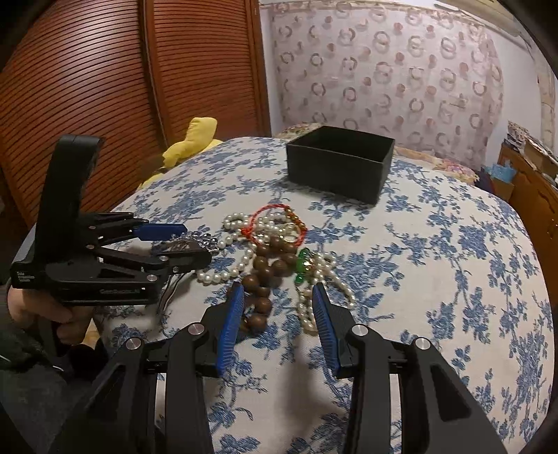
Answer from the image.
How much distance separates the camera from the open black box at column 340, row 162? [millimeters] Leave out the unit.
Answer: 237
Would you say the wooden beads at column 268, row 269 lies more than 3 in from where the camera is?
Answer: yes
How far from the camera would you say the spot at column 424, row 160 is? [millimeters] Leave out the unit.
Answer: 1011
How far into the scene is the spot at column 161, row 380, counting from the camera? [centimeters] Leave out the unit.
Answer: 11.4
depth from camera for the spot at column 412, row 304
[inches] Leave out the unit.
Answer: 5.7
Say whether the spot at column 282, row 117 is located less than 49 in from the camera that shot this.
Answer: no
